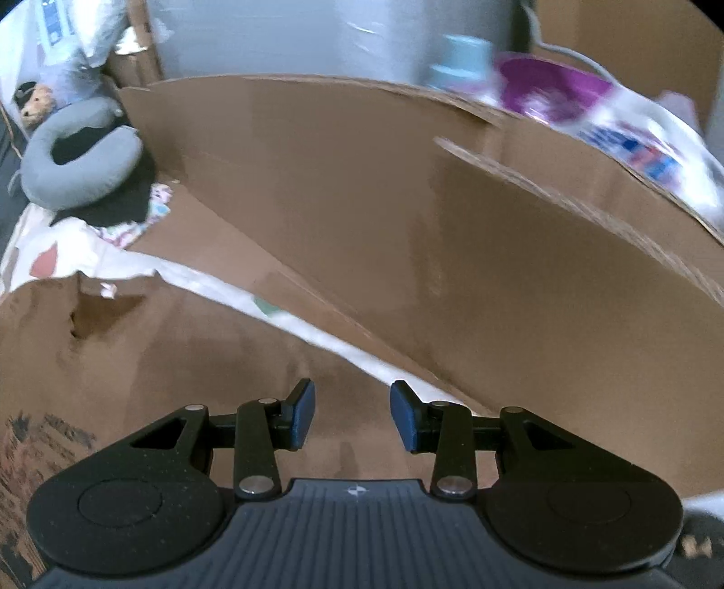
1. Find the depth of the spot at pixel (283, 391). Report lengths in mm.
259mm
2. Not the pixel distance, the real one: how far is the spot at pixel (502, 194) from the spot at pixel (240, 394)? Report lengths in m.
0.242m
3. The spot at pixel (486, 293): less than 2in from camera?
No
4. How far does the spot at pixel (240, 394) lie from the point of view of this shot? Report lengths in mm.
260mm
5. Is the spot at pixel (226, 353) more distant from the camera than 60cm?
No
